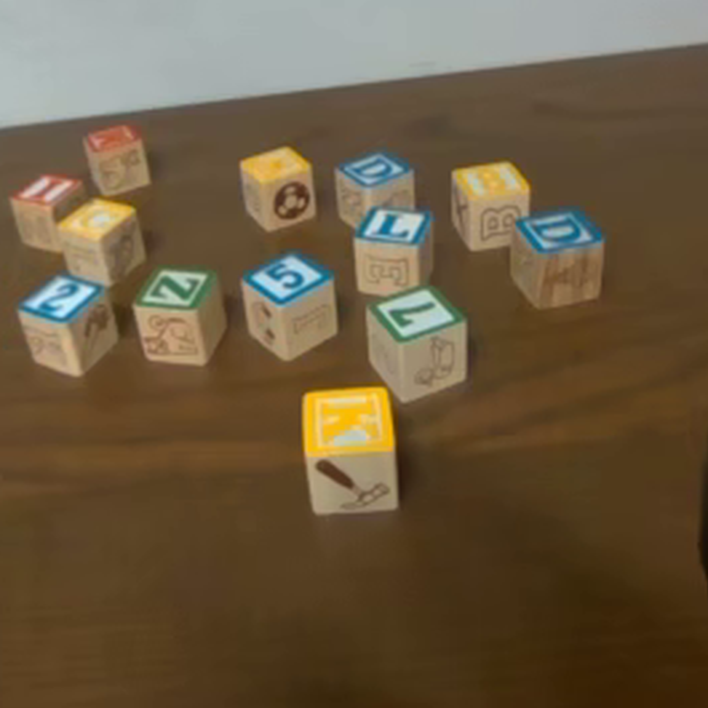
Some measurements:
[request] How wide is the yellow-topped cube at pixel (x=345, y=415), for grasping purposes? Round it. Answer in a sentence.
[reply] Measured across, the yellow-topped cube at pixel (x=345, y=415) comes to 1 inch.
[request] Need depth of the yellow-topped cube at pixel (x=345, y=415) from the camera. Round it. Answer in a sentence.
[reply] In camera coordinates, the yellow-topped cube at pixel (x=345, y=415) has a depth of 12 inches.
